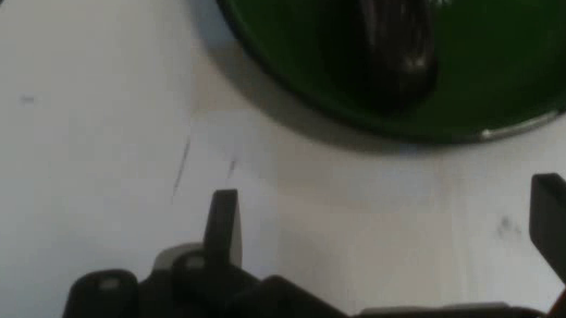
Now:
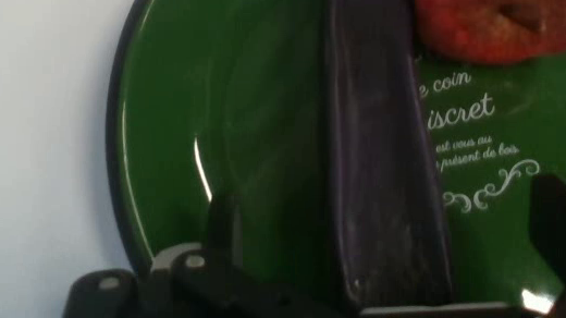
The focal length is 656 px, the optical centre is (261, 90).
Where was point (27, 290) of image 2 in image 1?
[154, 66]
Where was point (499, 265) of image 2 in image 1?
[460, 34]
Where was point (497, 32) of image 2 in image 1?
out of view
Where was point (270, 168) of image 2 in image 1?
out of view
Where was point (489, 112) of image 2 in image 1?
out of view
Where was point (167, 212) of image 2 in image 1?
[247, 4]
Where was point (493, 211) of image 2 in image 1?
[456, 3]
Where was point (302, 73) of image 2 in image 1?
out of view
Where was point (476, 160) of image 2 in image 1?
out of view
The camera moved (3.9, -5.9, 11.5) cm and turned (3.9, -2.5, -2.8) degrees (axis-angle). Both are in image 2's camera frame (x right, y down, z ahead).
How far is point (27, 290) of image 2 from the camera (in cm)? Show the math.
Match in image 1: (154, 66)
Lens distortion: small
Without the rotation = (154, 66) rotated by (-3.9, 2.5, 2.8) degrees = (183, 106)
Parallax in y = 106 − 290 = -184 px
Pixels from centre = 106 − 90 = 16 px
Depth = (focal length × move down − pixels from centre × move ahead) / parallax = (656 × (-5.9) − 16 × 11.5) / (-184) = (-3870.4 − 184) / (-184) = -4054.4 / (-184) = 22.0 cm
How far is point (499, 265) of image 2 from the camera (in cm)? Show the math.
Match in image 1: (460, 34)
Lens distortion: small
Without the rotation = (460, 34) rotated by (-3.9, 2.5, 2.8) degrees = (492, 89)
Parallax in y = 89 − 265 = -176 px
Pixels from centre = 89 − 90 = -1 px
Depth = (focal length × move down − pixels from centre × move ahead) / parallax = (656 × (-5.9) − (-1) × 11.5) / (-176) = (-3870.4 − (-11.5)) / (-176) = -3858.9 / (-176) = 21.9 cm
